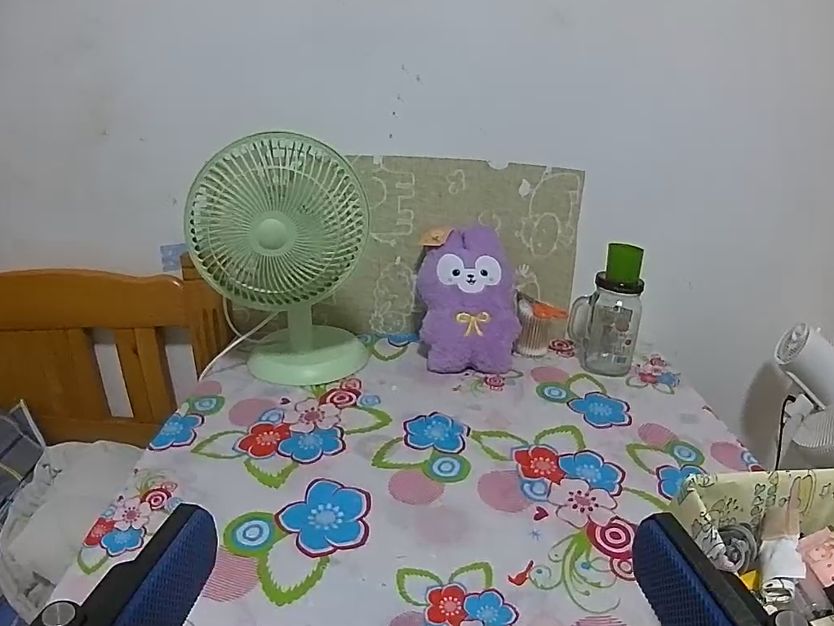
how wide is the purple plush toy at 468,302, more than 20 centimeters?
No.
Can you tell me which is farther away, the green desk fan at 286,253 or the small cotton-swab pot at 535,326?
The small cotton-swab pot.
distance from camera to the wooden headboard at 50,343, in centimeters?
77 centimeters.
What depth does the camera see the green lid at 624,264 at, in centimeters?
64 centimeters.
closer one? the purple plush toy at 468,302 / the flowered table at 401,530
The flowered table.
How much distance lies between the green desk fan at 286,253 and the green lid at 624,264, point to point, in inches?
17 inches.
